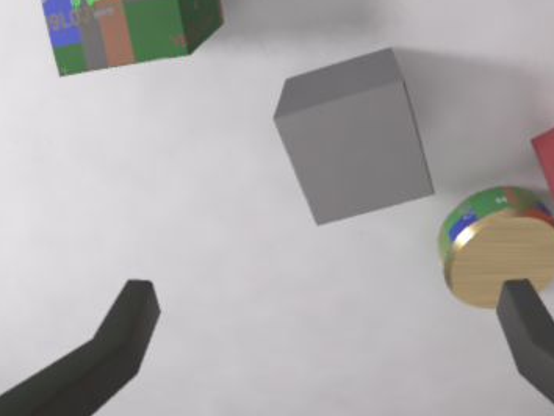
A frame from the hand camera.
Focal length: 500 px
In the real scene, the cube at pixel [352, 138] and the can at pixel [500, 244] are separated by 0.129 metres, point to point.
The range from the camera to the cube at pixel [352, 138] is 0.225 metres.
Looking through the camera, the box at pixel [133, 13] is about 0.197 metres away.
Measured point to point, the spot at pixel [89, 152] and the box at pixel [133, 13] are 0.146 metres apart.
